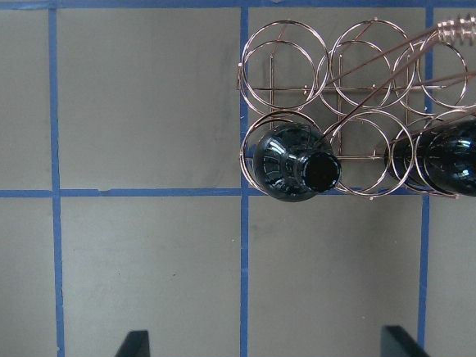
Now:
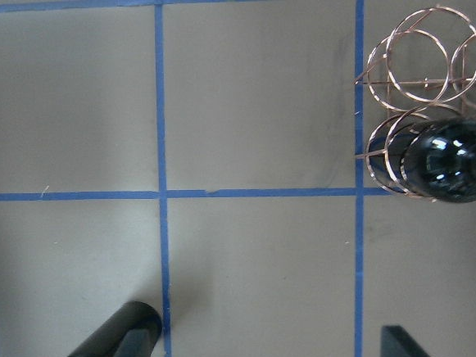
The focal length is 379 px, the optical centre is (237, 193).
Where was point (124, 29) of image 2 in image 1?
[18, 32]
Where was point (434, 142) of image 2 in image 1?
[271, 143]
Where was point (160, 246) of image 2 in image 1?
[54, 243]
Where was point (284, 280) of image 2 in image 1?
[175, 276]
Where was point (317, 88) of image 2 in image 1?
[204, 93]
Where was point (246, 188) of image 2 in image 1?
[137, 188]
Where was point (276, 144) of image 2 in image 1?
[166, 146]
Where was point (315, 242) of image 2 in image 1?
[203, 240]
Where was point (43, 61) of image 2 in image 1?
out of view
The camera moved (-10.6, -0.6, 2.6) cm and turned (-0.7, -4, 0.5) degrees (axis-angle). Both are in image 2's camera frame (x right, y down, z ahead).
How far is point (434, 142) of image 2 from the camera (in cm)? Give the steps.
Match in image 1: (271, 143)
Lens distortion: small
Without the rotation = (271, 143) rotated by (0.7, 4, -0.5) degrees = (298, 137)
Parallax in x = 298 - 434 = -136 px
Pixels from centre = 298 - 237 = 61 px
Depth = (focal length * move right - pixels from centre * move ahead) / parallax = (379 * (-10.6) - 61 * 2.6) / (-136) = (-4017.4 - 158.6) / (-136) = -4176 / (-136) = 30.7 cm
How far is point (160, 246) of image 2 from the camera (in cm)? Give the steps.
Match in image 1: (54, 243)
Lens distortion: small
Without the rotation = (54, 243) rotated by (0.7, 4, -0.5) degrees = (86, 238)
Parallax in x = 86 - 160 = -74 px
Pixels from centre = 86 - 237 = -151 px
Depth = (focal length * move right - pixels from centre * move ahead) / parallax = (379 * (-10.6) - (-151) * 2.6) / (-74) = (-4017.4 - (-392.6)) / (-74) = -3624.8 / (-74) = 49.0 cm
